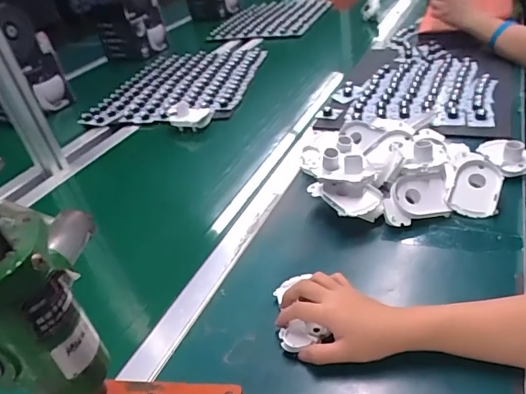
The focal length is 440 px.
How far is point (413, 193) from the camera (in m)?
0.592
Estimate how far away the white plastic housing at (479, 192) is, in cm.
62.1
